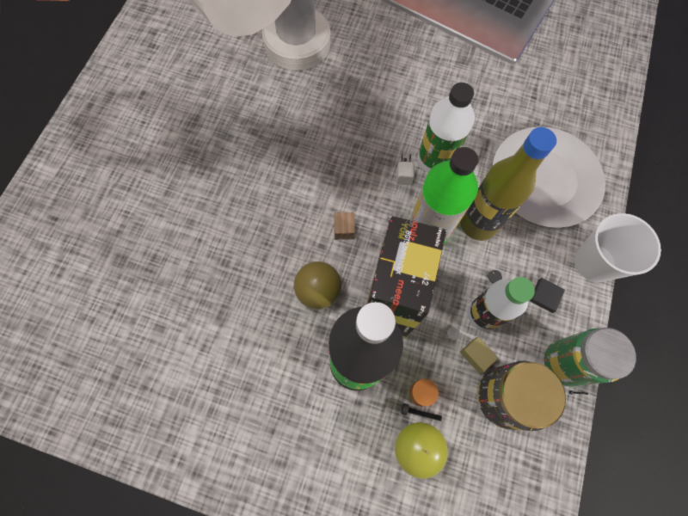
Along the camera's viewing axis, the plug @ 548,294 is 0.68 m out.
The depth at the bottle @ 365,346 is 0.40 m.
How much farther the spot at pixel 2,72 is than the plate @ 560,181 from the camera: 0.82 m.
Of the spot at pixel 505,26 and the cap @ 423,392, the lower depth value goes to the cap @ 423,392.
The range from the camera to the spot at pixel 649,359 is 1.31 m.
In terms of distance to the camera, between the spot at pixel 492,238 and the spot at pixel 639,295 the larger belongs to the spot at pixel 639,295.
In this image, the depth of the spot at pixel 439,221 is roughly 0.61 m.
